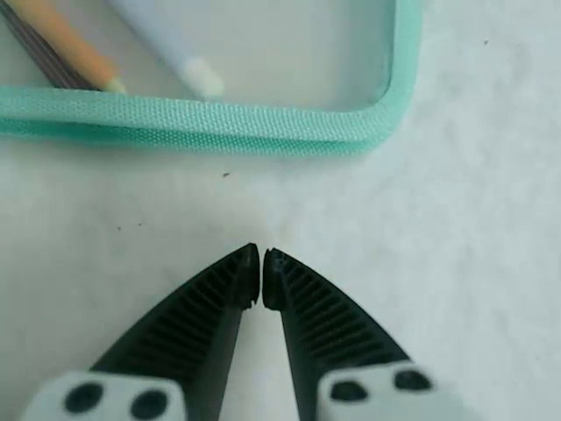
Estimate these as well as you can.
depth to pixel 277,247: 15.9 cm
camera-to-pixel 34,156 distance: 15.3 cm
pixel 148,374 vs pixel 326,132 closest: Pixel 148,374
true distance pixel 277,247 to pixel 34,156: 10.0 cm
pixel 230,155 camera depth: 16.1 cm
